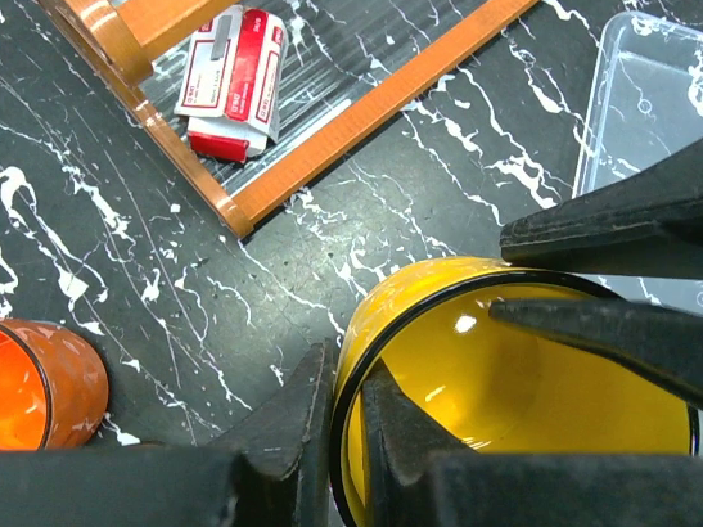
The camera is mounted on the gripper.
Roughly how long would you say the red-and-white box at <228, 99> is?
Options: 9 centimeters | 15 centimeters
9 centimeters
will need to grip the red-and-white box at <228, 99>, how wide is it
Options: 6 centimeters | 8 centimeters
6 centimeters
Do you think the yellow cup at <508, 388> or the orange-red cup at <5, 375> is closer to the camera?
Options: the orange-red cup | the yellow cup
the yellow cup
Tell me the distance between the camera and the red-and-white box at <228, 99>.
Options: 30 centimeters | 58 centimeters
30 centimeters
